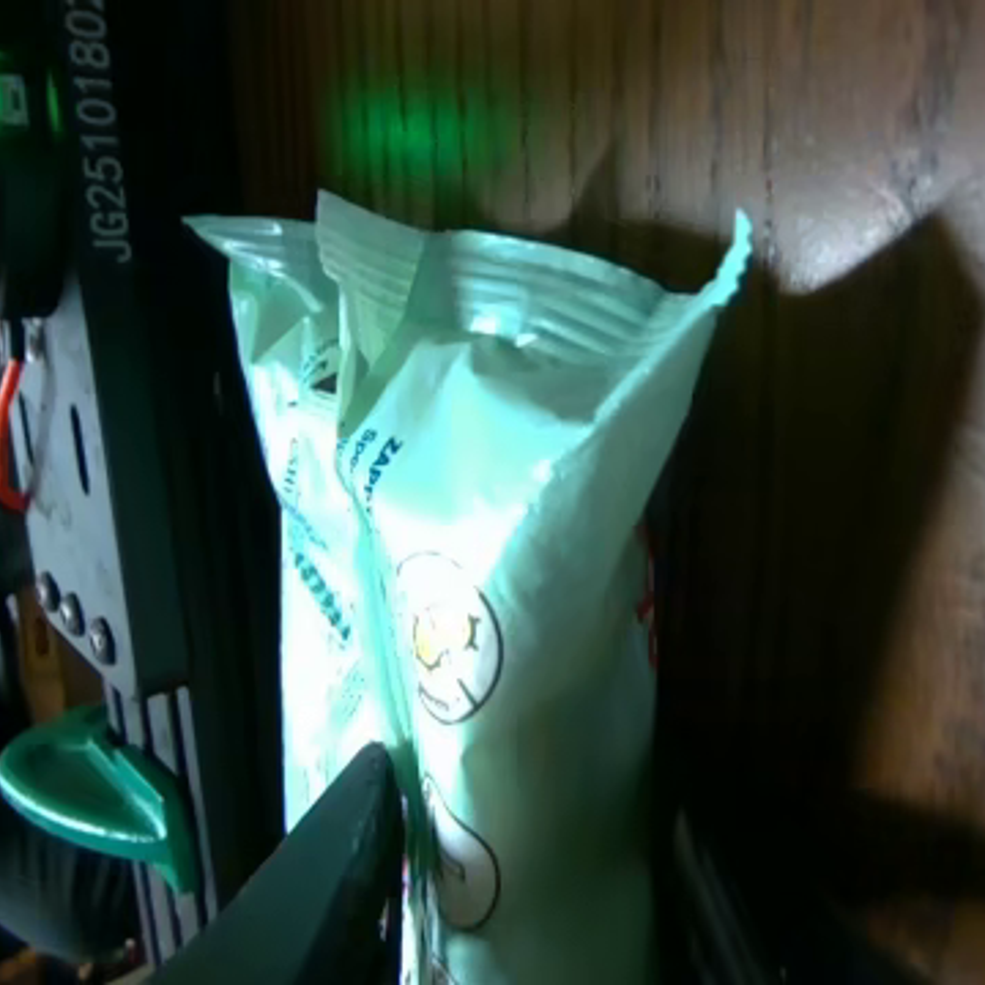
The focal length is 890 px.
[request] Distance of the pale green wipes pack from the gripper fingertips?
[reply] It measures 0.049 m.
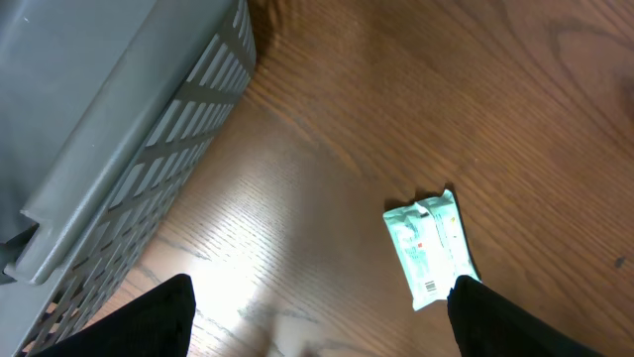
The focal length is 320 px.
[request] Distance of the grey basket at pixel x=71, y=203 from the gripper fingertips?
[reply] It measures 0.091 m.
